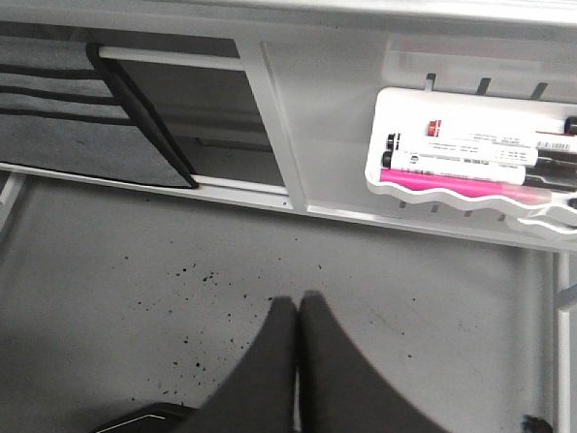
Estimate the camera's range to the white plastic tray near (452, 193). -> about 34.9 centimetres
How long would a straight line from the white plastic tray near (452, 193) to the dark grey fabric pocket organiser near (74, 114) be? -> about 40.0 centimetres
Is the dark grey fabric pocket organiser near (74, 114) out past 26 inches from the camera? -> nope
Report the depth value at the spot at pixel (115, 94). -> about 46.3 centimetres
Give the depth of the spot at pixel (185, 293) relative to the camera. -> about 106.7 centimetres
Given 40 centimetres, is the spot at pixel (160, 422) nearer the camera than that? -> nope
